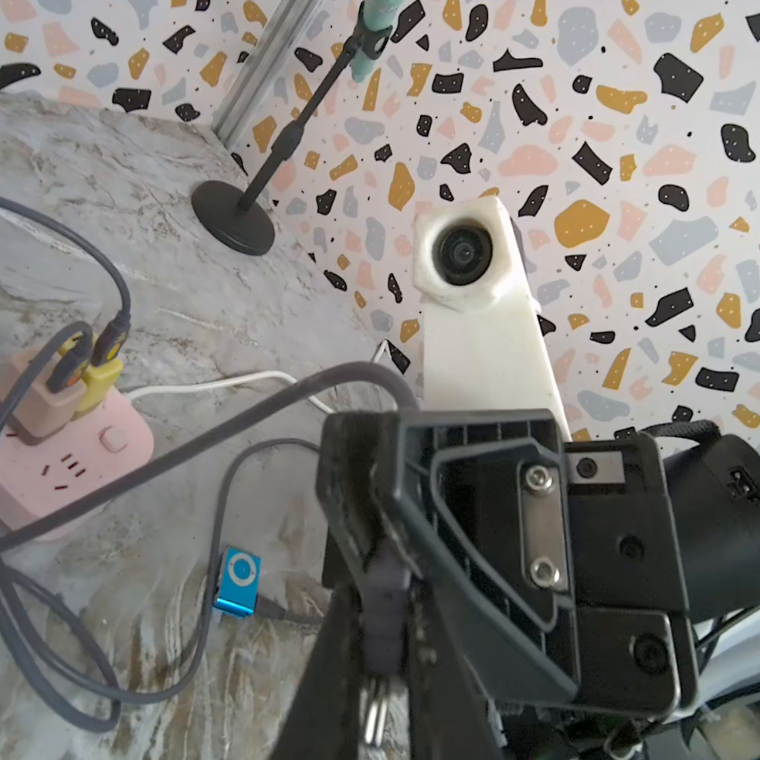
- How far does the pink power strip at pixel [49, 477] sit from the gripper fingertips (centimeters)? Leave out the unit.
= 29.9
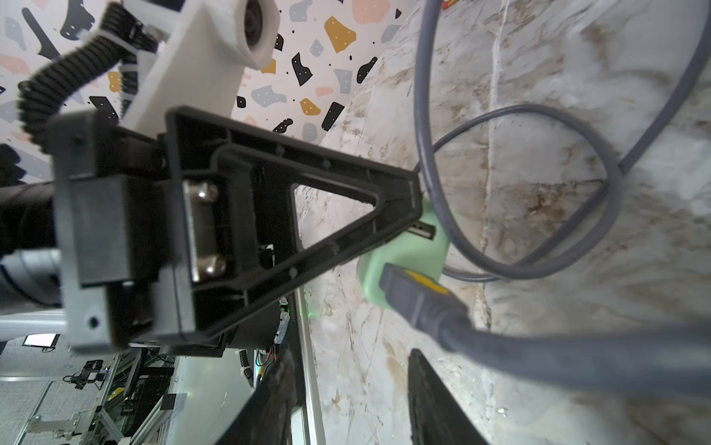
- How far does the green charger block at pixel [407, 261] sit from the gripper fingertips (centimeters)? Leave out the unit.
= 4.3
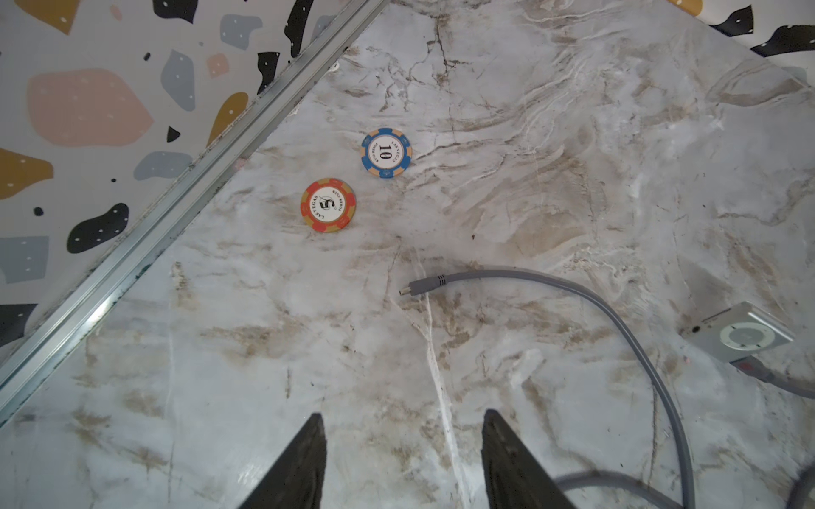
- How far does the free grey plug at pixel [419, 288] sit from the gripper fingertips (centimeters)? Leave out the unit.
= 11.0
